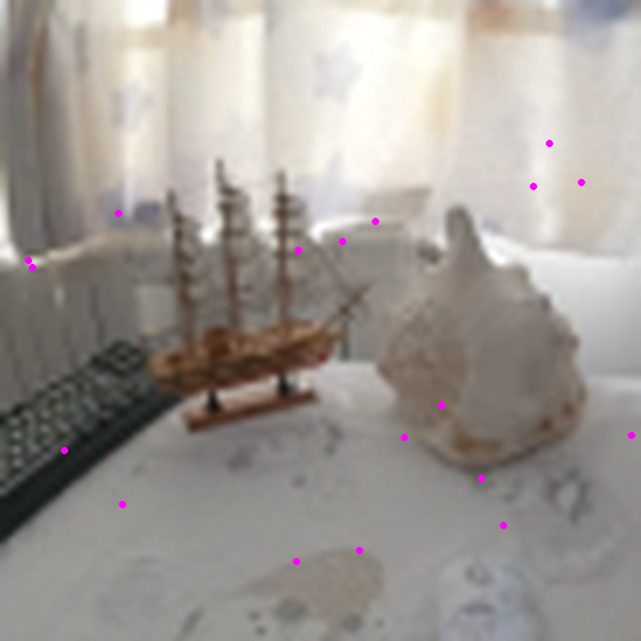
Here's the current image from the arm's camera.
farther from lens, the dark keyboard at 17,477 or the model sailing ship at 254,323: the model sailing ship
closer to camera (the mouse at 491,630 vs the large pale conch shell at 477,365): the mouse
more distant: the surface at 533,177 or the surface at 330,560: the surface at 533,177
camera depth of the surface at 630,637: 11.2 inches
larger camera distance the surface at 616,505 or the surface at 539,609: the surface at 616,505
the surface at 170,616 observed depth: 13.8 inches
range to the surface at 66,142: 32.6 inches
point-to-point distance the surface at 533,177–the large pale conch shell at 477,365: 13.1 inches
